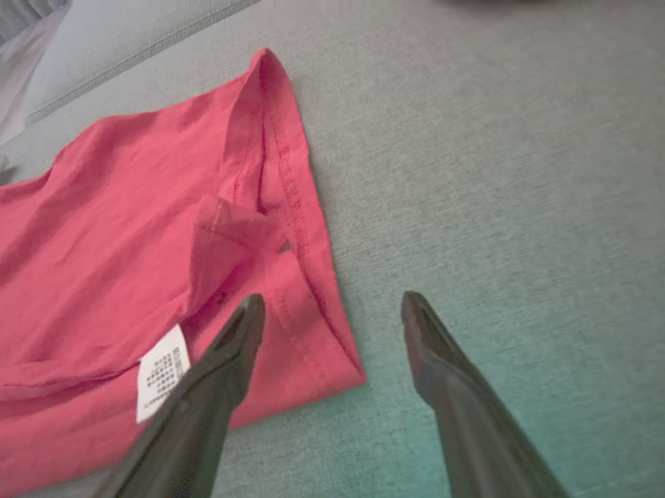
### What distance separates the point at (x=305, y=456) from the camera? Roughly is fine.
130 millimeters

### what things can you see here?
red cloth, white printed tag, grey-green upholstered surface, dark gripper fingers

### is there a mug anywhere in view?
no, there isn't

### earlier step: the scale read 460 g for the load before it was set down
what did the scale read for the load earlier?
the scale read 460 g.

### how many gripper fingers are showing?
two

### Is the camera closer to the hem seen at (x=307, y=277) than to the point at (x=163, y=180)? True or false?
True

